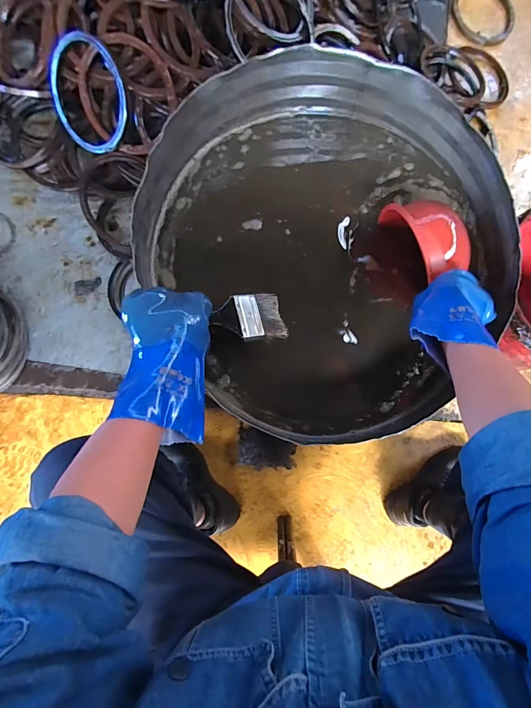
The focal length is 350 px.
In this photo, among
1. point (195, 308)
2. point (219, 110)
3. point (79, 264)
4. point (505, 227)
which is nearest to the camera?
point (195, 308)

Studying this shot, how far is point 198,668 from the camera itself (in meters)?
0.233

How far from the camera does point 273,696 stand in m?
0.198

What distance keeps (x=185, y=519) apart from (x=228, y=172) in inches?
21.76

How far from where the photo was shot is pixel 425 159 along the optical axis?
2.125ft

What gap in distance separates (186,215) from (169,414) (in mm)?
367

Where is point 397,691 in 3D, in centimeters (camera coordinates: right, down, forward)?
(8.1, 20.7, 18.2)

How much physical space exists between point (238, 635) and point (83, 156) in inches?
40.42

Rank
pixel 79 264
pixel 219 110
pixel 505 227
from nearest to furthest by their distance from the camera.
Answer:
pixel 505 227 < pixel 219 110 < pixel 79 264

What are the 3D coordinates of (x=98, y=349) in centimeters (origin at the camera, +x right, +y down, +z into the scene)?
(-36.9, 0.5, 88.2)

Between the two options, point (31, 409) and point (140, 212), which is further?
point (31, 409)

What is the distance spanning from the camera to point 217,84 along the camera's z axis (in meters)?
0.572

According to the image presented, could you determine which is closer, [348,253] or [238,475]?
[348,253]

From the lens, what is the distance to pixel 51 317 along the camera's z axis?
910mm

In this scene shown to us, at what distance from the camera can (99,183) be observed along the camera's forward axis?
974mm

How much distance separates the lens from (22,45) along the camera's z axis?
3.395 feet

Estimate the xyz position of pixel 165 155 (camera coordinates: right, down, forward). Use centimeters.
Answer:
(-13.2, -27.4, 57.3)

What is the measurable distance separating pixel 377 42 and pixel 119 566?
47.70 inches

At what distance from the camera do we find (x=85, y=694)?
18.9 cm

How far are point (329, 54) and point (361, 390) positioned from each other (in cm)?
50.4

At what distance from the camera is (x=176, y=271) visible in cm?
59.8

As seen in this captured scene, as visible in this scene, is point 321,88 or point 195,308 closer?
point 195,308

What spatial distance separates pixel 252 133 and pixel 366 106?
0.199m
